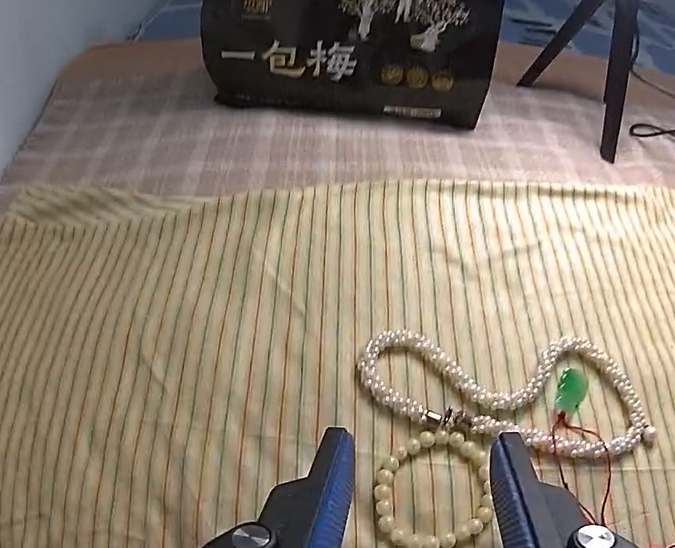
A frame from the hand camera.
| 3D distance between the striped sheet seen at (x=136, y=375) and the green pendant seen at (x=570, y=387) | 234 millimeters |
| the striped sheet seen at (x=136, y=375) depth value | 245 millimeters |
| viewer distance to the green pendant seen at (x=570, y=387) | 240 millimeters |
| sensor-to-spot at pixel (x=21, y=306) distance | 270 millimeters |
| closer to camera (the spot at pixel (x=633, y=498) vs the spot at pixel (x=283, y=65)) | the spot at pixel (x=633, y=498) |
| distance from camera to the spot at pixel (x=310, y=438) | 228 millimeters |
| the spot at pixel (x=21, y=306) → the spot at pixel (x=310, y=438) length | 206 millimeters |
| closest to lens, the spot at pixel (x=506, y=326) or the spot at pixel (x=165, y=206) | the spot at pixel (x=506, y=326) |
